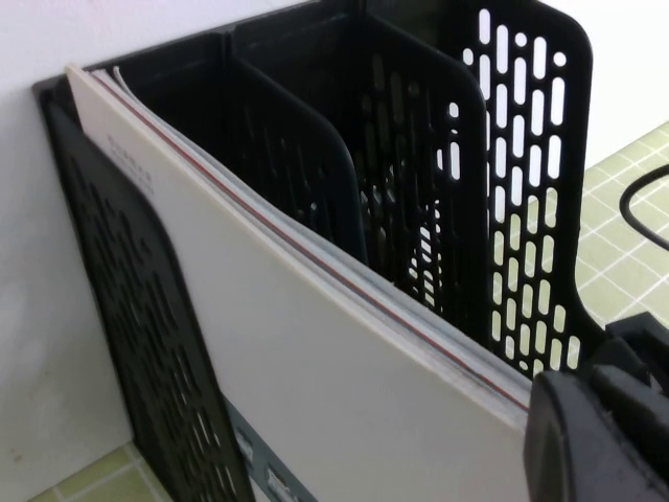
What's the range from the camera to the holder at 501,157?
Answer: roughly 40.1 centimeters
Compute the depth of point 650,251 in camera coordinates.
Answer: roughly 66.8 centimeters
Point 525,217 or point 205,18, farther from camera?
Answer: point 525,217
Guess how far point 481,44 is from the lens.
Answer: roughly 37.9 centimeters
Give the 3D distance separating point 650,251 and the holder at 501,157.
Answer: roughly 35.3 centimeters
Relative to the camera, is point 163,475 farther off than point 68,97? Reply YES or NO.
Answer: YES
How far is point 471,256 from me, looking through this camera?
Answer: roughly 40.0 centimeters
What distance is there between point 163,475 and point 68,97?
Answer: roughly 25.5 centimeters
